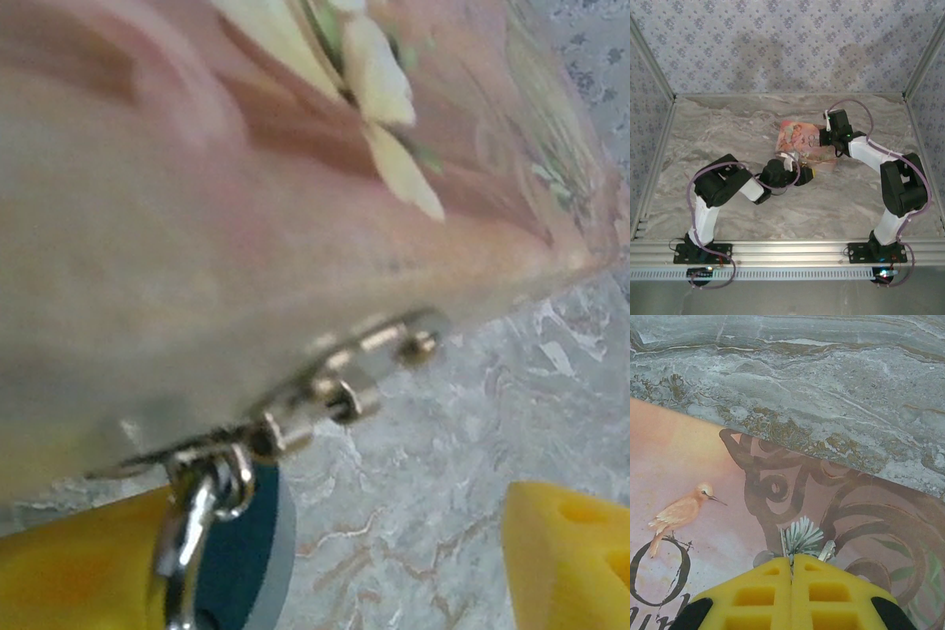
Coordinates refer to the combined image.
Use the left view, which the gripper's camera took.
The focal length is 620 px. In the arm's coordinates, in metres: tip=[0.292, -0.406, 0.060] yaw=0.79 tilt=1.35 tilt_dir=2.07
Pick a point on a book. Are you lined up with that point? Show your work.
Book: pixel (152, 139)
Spot straight below the gripper: (170, 568)
Gap right in the picture ~ -0.059 m
Gap up in the picture ~ 0.006 m
Picture right, in the arm's axes = (cos(yaw), sin(yaw)) = (cos(0.79), sin(0.79)) = (0.704, 0.710)
Picture up, in the arm's axes = (-sin(yaw), cos(yaw)) = (-0.710, 0.704)
Move = gap right * picture right + gap up * picture up = -0.059 * (0.704, 0.710) + 0.006 * (-0.710, 0.704) = (-0.046, -0.038) m
Goal = tip + move = (0.292, -0.406) + (-0.046, -0.038) = (0.246, -0.444) m
Distance to move = sqrt((-0.046)**2 + (-0.038)**2) = 0.060 m
Lined up (within 0.02 m)? 0.060 >= 0.02, so no
